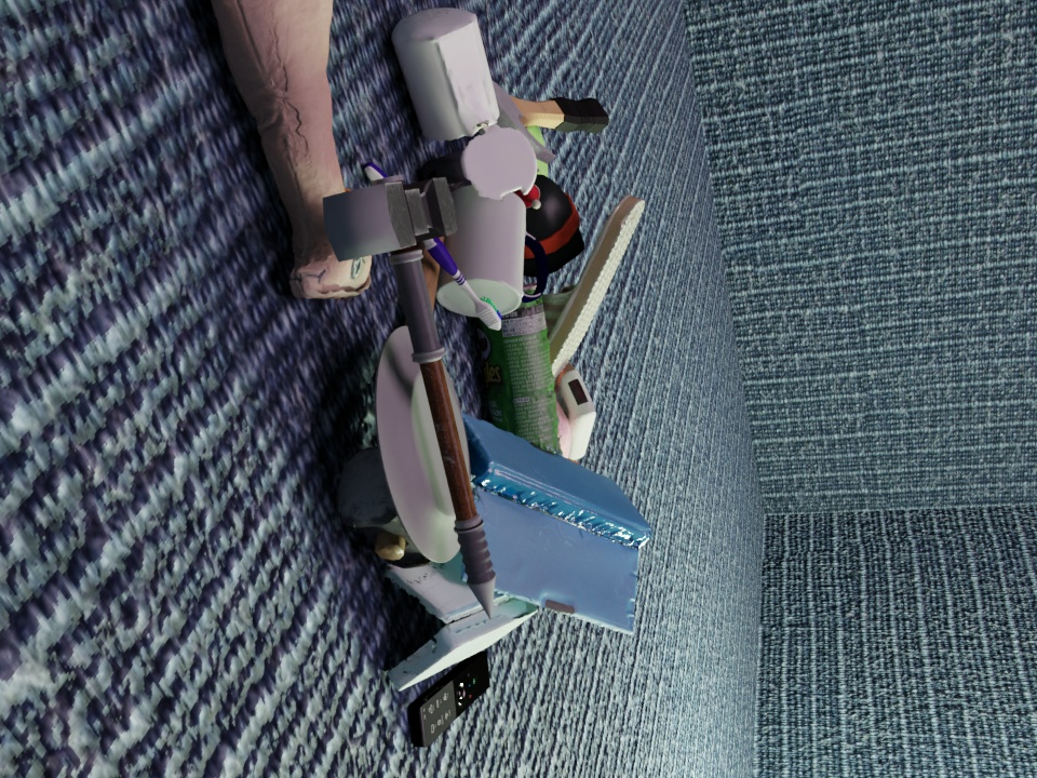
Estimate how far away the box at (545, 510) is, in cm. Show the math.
Edges: (466, 416), (630, 631)
Real span parallel to the image plane ≈ 24.7 cm
Apparent span = √((630 − 466)² + (631 − 416)²) = 270 px
Focal length ≈ 990 px
Distance from the camera = focal length × real span ÷ apparent span = 990 × 24.7 ÷ 270 = 90.6 cm
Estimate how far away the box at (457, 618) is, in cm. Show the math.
Edges: (390, 682), (538, 608)
Real span parallel to the image plane ≈ 14.0 cm
Apparent span = √((538 − 390)² + (682 − 608)²) = 165 px
Distance from the camera = focal length × real span ÷ apparent span = 990 × 14.0 ÷ 165 = 84.0 cm
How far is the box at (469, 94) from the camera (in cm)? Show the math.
Edges: (416, 12), (504, 198)
Real span parallel to the image plane ≈ 18.2 cm
Apparent span = √((504 − 416)² + (198 − 12)²) = 206 px
Distance from the camera = focal length × real span ÷ apparent span = 990 × 18.2 ÷ 206 = 87.5 cm
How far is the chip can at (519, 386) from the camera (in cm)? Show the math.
Edges: (536, 298), (556, 456)
Real span parallel to the image plane ≈ 16.2 cm
Apparent span = √((556 − 536)² + (456 − 298)²) = 159 px
Distance from the camera = focal length × real span ÷ apparent span = 990 × 16.2 ÷ 159 = 100.9 cm
